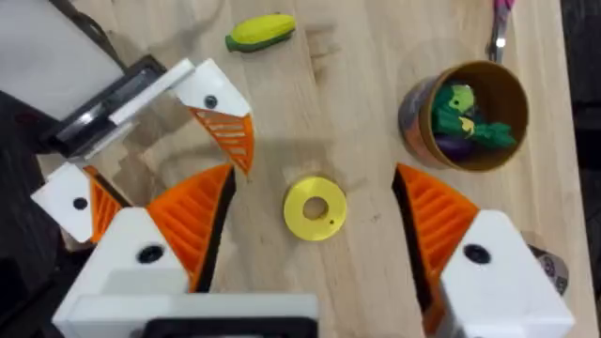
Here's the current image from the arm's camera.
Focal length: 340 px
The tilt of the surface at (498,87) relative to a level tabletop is 84 deg.
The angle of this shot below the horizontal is 78 deg.
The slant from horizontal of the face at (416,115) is 84 deg.
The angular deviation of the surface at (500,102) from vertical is 10 deg.
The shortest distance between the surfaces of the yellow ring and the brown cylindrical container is 10.9 cm.
